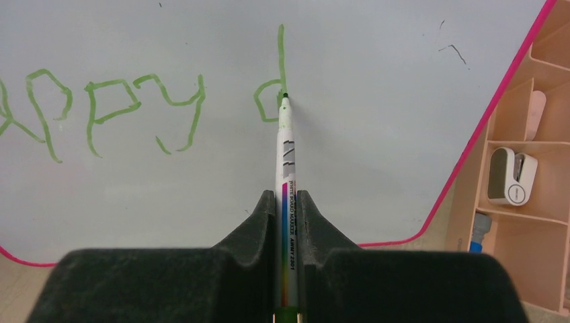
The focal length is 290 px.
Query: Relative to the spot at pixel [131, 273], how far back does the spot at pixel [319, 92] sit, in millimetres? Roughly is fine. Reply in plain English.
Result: 154 millimetres behind.
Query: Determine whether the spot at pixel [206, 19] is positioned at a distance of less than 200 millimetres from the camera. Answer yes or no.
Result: Yes.
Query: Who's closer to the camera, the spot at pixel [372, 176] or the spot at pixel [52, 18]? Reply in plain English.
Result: The spot at pixel [52, 18], I think.
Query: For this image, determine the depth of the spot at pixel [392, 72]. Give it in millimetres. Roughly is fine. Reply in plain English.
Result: The spot at pixel [392, 72] sits about 181 millimetres away.
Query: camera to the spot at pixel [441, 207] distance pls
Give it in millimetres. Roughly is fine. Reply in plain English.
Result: Close to 357 millimetres.
